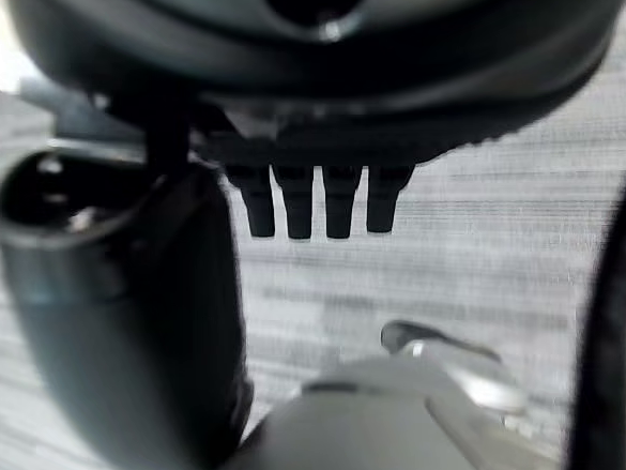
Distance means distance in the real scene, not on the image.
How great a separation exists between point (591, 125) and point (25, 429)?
139.5 centimetres

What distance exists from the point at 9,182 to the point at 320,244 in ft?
1.974

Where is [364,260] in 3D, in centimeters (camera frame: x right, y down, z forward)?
(9.7, 4.9, 60.7)

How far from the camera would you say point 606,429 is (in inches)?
3.48

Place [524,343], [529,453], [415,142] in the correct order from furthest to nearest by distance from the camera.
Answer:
[524,343], [529,453], [415,142]

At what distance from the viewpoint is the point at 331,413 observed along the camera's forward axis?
0.092 meters

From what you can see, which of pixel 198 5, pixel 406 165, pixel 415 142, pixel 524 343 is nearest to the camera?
pixel 198 5

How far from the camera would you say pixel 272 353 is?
63.9 centimetres

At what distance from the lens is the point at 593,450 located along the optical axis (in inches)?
3.19

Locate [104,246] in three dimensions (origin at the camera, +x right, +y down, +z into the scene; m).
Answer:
(-0.024, 0.001, 0.038)

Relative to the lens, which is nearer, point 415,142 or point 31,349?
point 31,349

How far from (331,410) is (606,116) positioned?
2.224 ft

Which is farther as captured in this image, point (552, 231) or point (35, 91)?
point (552, 231)

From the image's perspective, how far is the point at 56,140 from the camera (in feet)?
0.170

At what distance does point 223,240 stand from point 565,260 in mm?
614

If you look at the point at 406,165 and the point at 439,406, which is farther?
the point at 439,406

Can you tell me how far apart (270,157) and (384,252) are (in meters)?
0.552

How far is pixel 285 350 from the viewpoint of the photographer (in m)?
0.628

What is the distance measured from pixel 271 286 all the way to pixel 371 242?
22.5cm

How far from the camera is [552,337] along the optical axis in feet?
1.624

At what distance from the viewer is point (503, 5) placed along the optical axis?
43 mm

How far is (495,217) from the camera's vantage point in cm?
55.0

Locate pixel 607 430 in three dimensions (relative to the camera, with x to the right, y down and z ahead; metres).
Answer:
(0.082, 0.054, 0.087)
